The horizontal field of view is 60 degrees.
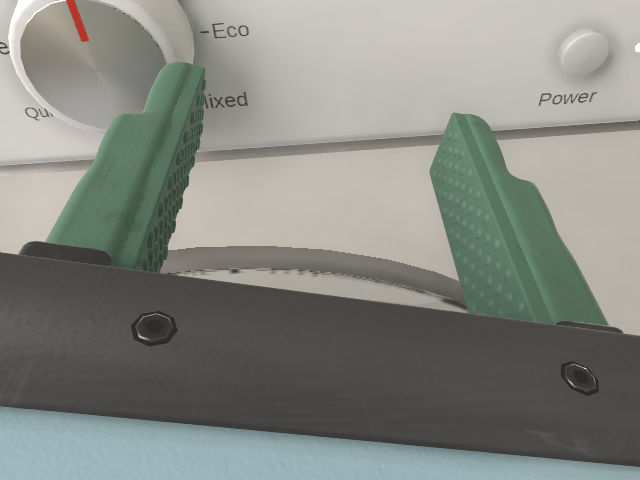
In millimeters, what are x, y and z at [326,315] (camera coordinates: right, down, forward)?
(1, 9, 66)

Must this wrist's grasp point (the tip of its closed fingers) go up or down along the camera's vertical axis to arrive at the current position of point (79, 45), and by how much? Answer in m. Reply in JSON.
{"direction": "up", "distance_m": 0.023}

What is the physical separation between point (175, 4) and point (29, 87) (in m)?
0.05

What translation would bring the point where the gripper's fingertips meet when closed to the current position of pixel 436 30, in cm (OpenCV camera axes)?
(3.7, -3.6, 3.0)

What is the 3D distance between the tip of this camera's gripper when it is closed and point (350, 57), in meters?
0.05

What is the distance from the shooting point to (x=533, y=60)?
7.44 inches

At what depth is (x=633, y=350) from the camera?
0.07m

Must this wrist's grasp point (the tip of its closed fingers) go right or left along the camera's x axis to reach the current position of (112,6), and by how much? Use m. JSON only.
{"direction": "left", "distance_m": 0.057}

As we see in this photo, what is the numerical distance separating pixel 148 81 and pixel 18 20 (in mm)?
37

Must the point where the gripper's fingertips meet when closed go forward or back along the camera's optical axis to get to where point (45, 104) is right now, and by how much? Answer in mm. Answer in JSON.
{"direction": "forward", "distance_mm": 20}

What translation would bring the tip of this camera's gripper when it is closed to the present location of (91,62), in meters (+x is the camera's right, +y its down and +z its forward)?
(-0.068, -0.020, 0.010)

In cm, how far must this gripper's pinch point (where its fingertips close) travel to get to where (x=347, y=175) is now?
7.8

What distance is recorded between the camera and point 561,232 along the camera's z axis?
0.26 meters

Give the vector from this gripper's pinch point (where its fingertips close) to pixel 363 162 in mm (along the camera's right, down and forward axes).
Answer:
(16, 1, 73)

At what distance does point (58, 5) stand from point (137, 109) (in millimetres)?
35

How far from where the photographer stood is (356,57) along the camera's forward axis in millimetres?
185

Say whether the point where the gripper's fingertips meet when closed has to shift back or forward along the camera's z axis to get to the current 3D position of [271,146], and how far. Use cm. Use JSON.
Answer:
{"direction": "forward", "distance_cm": 6.3}

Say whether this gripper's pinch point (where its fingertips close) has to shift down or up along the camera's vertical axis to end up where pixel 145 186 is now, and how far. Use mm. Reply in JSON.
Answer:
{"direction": "down", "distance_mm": 22}

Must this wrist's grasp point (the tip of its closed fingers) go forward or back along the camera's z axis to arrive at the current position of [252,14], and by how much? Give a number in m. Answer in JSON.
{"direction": "forward", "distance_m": 0.023}

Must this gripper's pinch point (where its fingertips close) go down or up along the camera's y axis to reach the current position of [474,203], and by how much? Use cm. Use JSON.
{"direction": "down", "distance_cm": 2.4}
